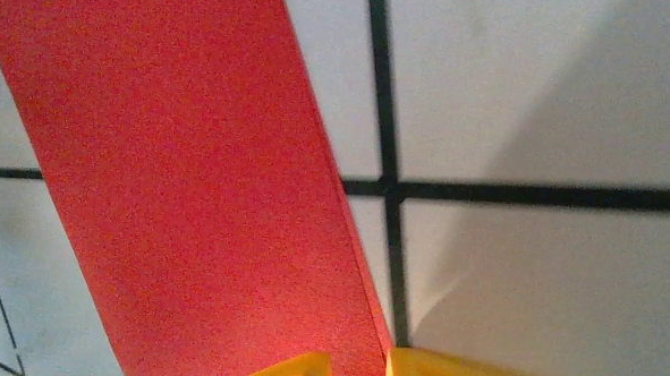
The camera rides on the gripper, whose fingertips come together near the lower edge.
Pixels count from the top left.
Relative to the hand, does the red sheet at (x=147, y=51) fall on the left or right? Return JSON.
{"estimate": "left"}
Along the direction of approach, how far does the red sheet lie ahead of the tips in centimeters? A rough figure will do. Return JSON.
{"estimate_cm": 4}
